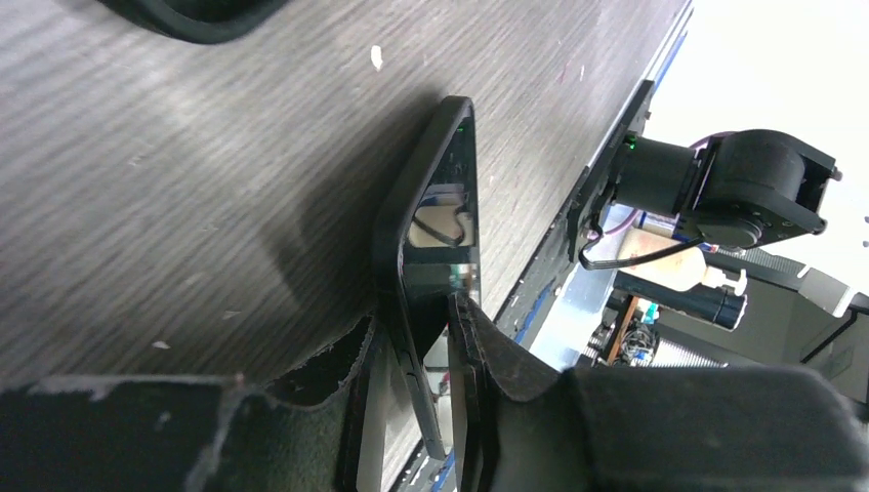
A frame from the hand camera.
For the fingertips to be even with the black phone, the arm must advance 0.3in.
